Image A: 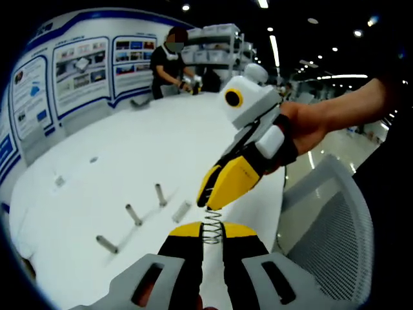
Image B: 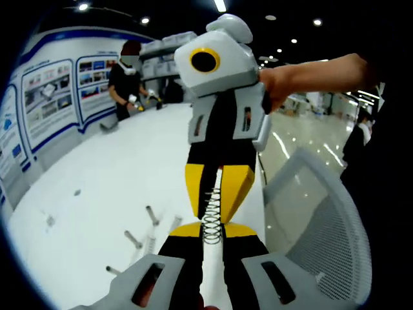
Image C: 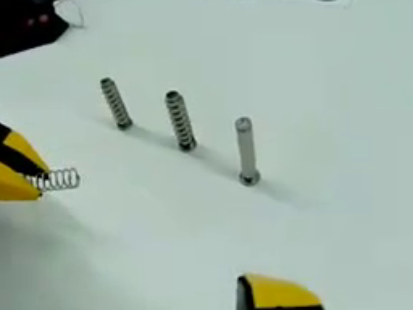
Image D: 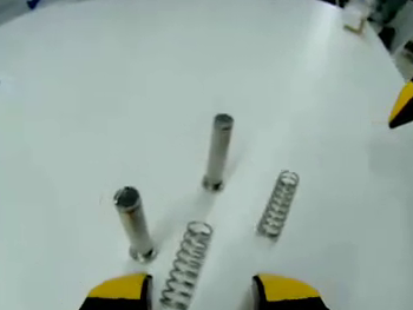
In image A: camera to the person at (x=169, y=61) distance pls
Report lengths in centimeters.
approx. 119.2 centimetres
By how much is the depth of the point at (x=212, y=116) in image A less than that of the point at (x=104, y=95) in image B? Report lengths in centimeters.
88.9 centimetres
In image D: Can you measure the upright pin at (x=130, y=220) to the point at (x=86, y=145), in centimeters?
approx. 12.1 centimetres
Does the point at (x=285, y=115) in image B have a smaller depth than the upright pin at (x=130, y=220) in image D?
no
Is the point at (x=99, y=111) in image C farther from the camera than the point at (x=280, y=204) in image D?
yes
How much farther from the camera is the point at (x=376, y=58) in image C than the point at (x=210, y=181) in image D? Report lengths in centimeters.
17.2 centimetres
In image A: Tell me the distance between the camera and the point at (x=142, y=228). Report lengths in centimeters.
approx. 21.7 centimetres
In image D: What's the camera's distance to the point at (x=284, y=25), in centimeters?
approx. 53.0 centimetres
